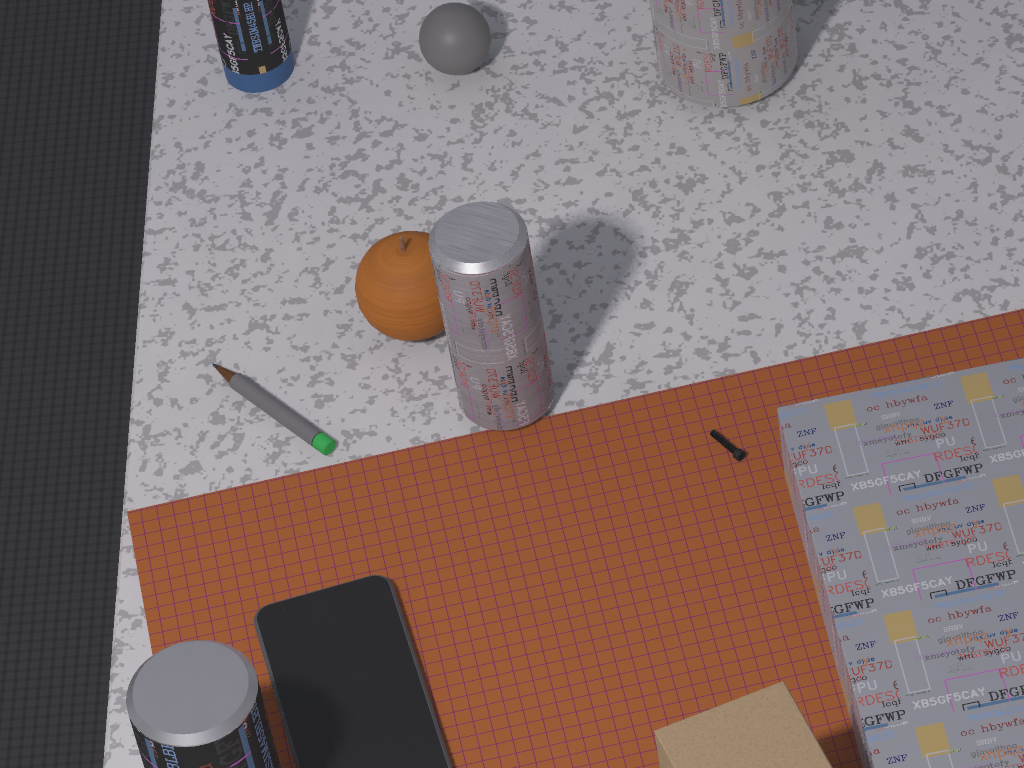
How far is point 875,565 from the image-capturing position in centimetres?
228.2

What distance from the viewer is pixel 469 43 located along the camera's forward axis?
2.616 metres

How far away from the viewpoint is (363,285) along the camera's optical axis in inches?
97.61

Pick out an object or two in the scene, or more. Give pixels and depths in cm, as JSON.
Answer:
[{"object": "pen", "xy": [278, 410], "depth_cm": 247.1}, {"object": "bolt", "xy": [728, 446], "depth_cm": 241.8}]

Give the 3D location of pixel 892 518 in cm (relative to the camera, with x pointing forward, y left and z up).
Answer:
(230.1, -19.6, -6.9)

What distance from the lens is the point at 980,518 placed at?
2.294 meters

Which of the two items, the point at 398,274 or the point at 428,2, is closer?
the point at 398,274

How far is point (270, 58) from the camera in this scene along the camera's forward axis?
8.660 ft

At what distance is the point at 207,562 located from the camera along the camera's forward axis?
2.414 m

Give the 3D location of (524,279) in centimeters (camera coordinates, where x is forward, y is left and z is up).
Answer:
(237.4, -0.7, 5.6)

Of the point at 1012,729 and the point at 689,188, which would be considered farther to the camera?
the point at 689,188

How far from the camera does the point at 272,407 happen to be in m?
2.474

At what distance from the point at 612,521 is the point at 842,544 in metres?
0.156

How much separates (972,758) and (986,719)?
0.081 feet

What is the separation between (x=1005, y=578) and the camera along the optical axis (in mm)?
2266

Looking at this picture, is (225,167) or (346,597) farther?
(225,167)

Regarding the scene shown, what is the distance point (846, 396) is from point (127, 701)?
42.6 centimetres

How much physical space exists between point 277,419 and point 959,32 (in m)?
0.476
